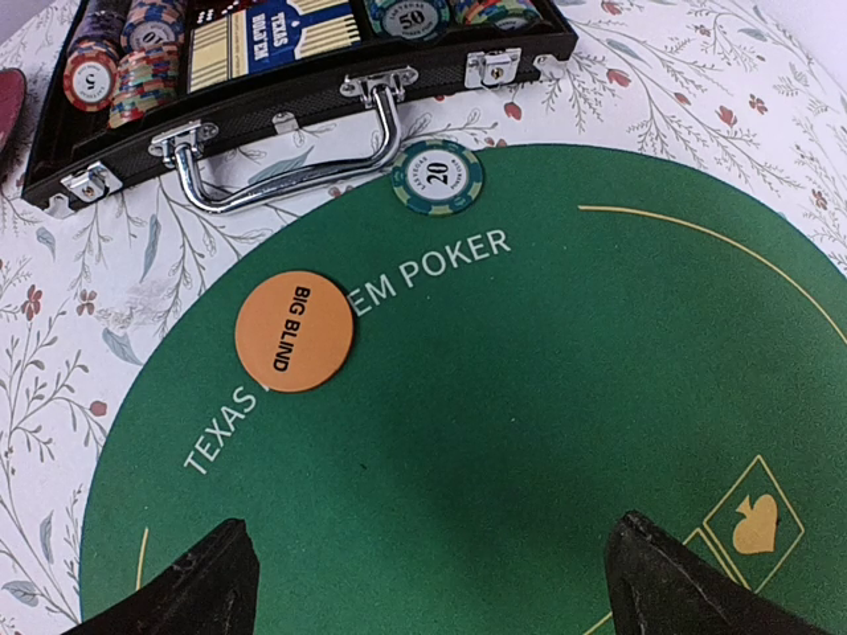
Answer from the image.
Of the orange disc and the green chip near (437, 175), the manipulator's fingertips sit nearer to the orange disc.
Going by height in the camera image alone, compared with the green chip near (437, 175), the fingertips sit lower.
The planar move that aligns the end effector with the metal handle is 11.1cm left and 8.2cm up.
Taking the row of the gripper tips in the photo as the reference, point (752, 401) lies above it.
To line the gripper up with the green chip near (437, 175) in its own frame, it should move 0.4cm right and 6.1cm up.
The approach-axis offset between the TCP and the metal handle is 12.7cm.
